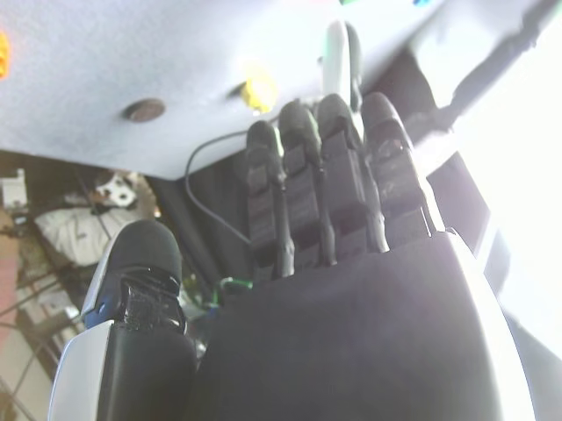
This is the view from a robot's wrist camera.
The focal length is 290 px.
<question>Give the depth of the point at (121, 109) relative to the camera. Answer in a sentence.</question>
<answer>The camera sees the point at (121, 109) at a depth of 32.0 cm.</answer>
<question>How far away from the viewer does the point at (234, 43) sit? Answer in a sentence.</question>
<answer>From where the picture was taken, the point at (234, 43) is about 29.8 cm away.</answer>
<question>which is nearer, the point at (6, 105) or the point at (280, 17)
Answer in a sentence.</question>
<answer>Of the point at (6, 105) and the point at (280, 17), nearest the camera position is the point at (6, 105).</answer>
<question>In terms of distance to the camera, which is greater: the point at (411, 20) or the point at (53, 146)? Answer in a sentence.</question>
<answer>Of the point at (411, 20) and the point at (53, 146), the one farther from the camera is the point at (411, 20).</answer>
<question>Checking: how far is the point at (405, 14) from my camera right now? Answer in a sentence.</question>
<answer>The point at (405, 14) has a depth from the camera of 41.5 cm.</answer>
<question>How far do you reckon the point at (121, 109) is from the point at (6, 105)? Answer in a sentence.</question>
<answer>The distance separating the point at (121, 109) and the point at (6, 105) is roughly 10.5 cm.</answer>
